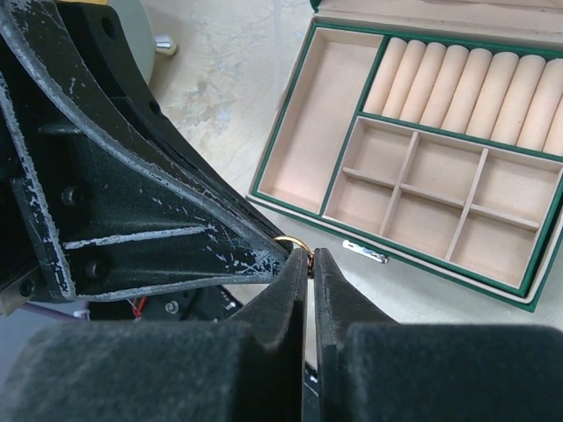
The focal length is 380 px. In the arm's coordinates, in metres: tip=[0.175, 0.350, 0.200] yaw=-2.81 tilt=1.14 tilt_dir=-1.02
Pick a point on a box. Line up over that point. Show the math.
Box: at (451, 198)
Spot straight below the gripper: (409, 275)
Error right in the picture ≈ 0.042 m
Error up in the picture ≈ 0.049 m
Picture right, in the arm's axes = (cos(yaw), sin(yaw)) = (cos(-2.81), sin(-2.81)) = (-0.946, -0.326)
Picture up, in the arm's axes = (-sin(yaw), cos(yaw)) = (0.326, -0.946)
Move = error right × picture right + error up × picture up = 0.042 × (-0.946, -0.326) + 0.049 × (0.326, -0.946) = (-0.024, -0.060) m
Target = tip + move = (0.175, 0.350) + (-0.024, -0.060) = (0.151, 0.290) m
Distance to move = √((-0.024)² + (-0.060)²) = 0.065 m
Lined up before moving (within 0.02 m)? 0.065 ≥ 0.02, so no
